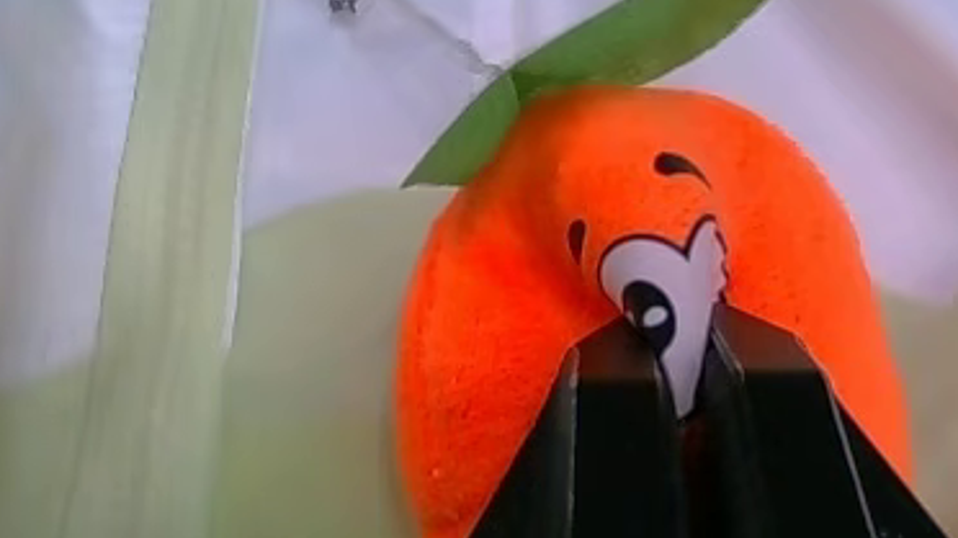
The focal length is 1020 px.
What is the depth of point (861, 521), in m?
0.066
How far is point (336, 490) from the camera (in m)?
0.109
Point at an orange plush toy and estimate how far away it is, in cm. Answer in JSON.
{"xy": [650, 207], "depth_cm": 9.3}
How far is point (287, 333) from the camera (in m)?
0.119
